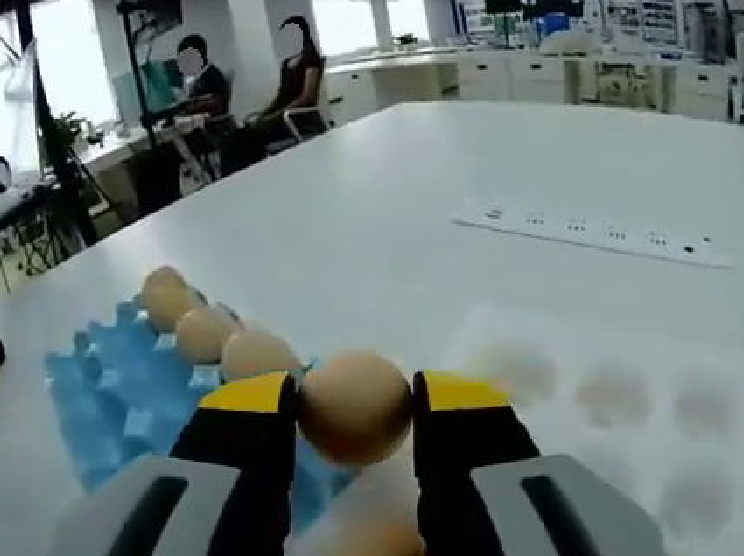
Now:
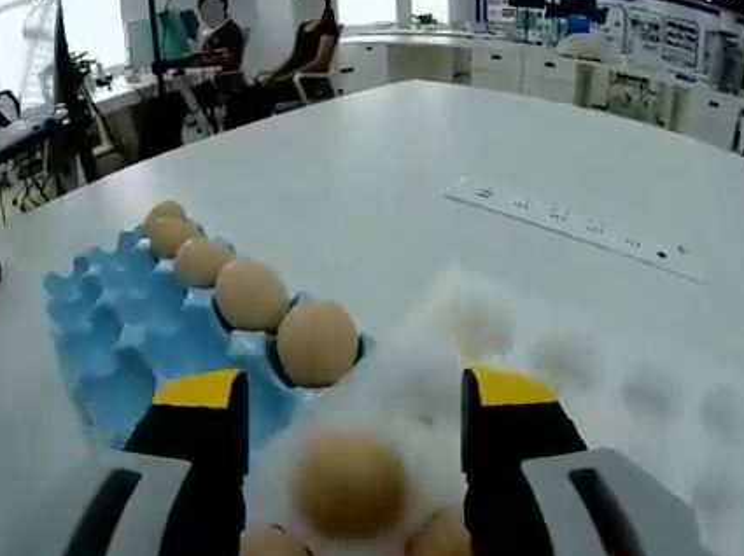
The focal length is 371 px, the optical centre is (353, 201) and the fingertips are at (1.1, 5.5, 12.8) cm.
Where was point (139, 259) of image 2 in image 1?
[139, 334]
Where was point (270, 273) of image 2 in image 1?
[278, 343]
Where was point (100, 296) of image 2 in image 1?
[102, 377]
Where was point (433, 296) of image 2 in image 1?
[458, 340]
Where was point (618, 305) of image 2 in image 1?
[653, 312]
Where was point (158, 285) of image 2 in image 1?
[161, 363]
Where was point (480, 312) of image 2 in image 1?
[513, 351]
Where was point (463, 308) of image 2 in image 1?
[494, 350]
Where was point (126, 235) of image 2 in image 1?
[125, 306]
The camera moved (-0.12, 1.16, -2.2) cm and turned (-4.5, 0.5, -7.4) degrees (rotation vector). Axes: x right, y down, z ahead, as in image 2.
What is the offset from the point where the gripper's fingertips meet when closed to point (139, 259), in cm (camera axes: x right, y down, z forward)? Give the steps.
Same point in image 1: (139, 334)
Lens distortion: too large to triangulate
Depth by eye ≈ 24.8 cm
Right of the camera ≈ -16.5 cm
Down from the camera ≈ 4.5 cm
From the fingertips = (right, down, depth) − fingertips = (-16.5, 4.5, 24.8) − (1.1, 5.5, 12.8) = (-17.6, -1.0, 12.0) cm
Between the fingers? no
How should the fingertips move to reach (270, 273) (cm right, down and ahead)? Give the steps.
Same point in image 1: (278, 343)
Lens distortion: too large to triangulate
Depth by eye ≈ 20.2 cm
Right of the camera ≈ -4.7 cm
Down from the camera ≈ 4.1 cm
From the fingertips = (right, down, depth) − fingertips = (-4.7, 4.1, 20.2) − (1.1, 5.5, 12.8) = (-5.8, -1.4, 7.4) cm
Between the fingers? no
